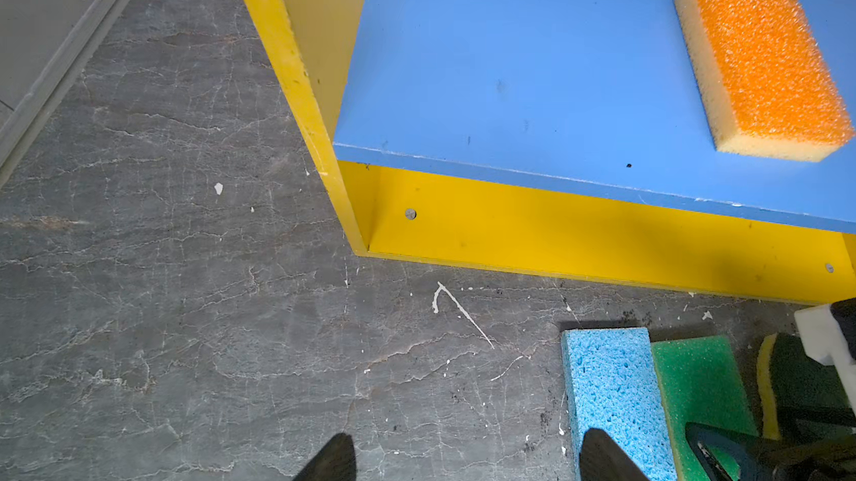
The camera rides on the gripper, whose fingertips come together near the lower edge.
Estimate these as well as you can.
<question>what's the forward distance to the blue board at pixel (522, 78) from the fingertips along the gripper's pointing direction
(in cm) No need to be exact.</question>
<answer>15 cm</answer>
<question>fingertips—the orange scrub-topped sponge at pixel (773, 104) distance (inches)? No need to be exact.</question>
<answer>9 in</answer>
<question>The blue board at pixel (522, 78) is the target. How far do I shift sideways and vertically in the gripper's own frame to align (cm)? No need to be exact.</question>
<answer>Right: 3 cm, up: 9 cm</answer>
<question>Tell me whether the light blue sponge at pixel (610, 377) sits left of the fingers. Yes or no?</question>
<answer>No</answer>
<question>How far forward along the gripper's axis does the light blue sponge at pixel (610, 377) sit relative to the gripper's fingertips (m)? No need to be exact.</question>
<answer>0.15 m</answer>
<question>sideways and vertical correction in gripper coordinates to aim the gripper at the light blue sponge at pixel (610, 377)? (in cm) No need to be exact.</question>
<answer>Right: 12 cm, down: 11 cm</answer>
